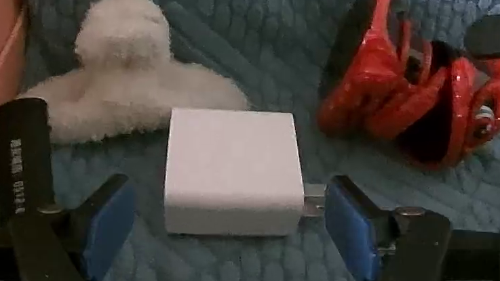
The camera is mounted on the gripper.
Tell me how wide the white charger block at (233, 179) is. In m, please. 0.051
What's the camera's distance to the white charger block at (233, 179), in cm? 18.6
